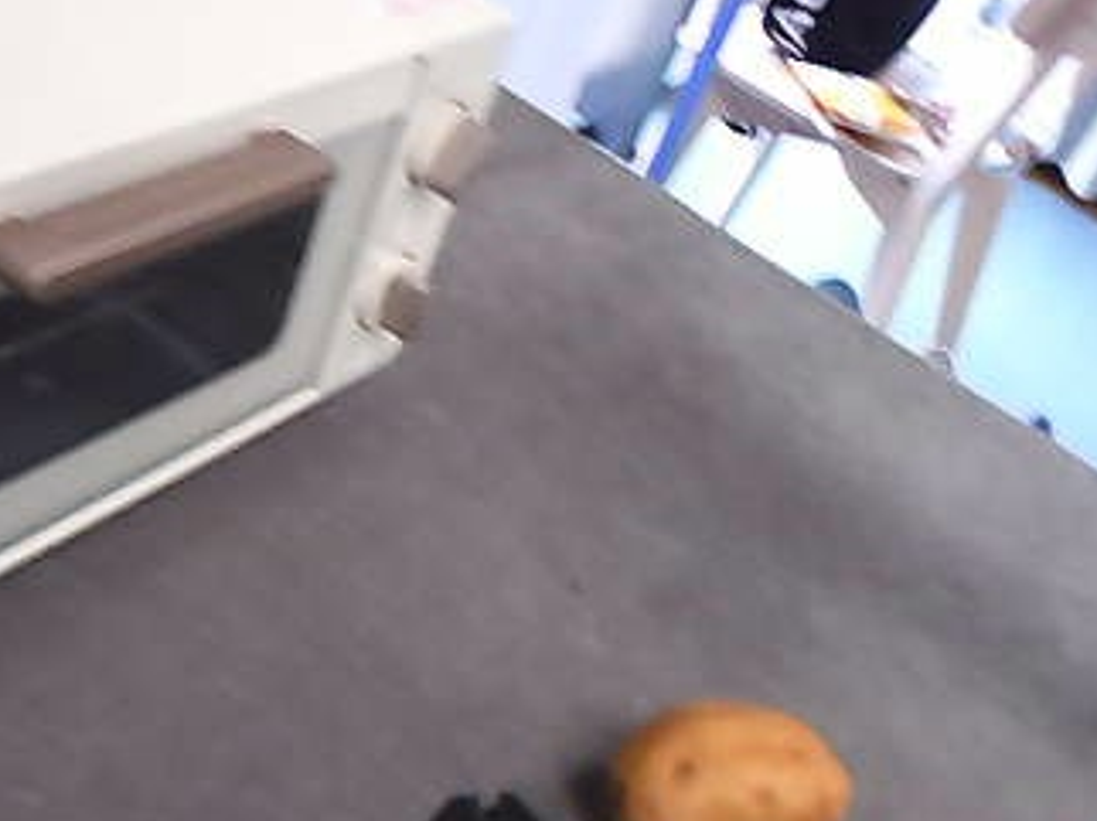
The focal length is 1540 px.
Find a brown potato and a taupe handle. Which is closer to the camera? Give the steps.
Brown potato: pixel (723, 788), depth ≈ 56.3 cm
Taupe handle: pixel (59, 253), depth ≈ 42.7 cm
Compare the depths: 42.7 < 56.3
Closer: taupe handle
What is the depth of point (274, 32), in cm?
53.5
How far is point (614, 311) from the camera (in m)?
0.87
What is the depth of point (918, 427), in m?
0.89
